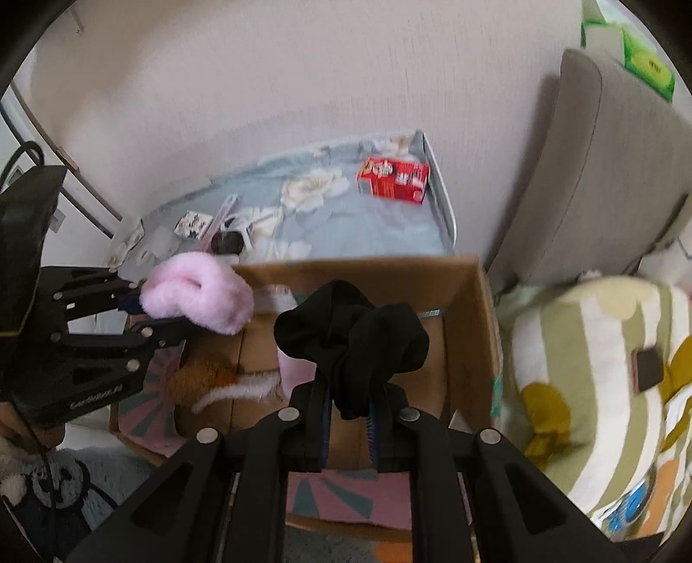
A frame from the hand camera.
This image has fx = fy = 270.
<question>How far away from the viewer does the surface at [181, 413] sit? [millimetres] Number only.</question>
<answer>251</answer>
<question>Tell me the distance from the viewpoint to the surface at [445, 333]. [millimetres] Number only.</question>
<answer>263</answer>
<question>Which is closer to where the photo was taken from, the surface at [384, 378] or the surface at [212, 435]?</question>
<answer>surface at [212, 435]</answer>
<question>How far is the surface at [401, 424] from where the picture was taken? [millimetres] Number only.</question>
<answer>69</answer>
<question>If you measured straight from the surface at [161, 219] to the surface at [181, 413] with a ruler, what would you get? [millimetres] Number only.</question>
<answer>427</answer>
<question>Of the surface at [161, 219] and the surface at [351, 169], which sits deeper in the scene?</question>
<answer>surface at [161, 219]</answer>
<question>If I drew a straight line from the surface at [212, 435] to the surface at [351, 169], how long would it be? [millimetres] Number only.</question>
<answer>388</answer>
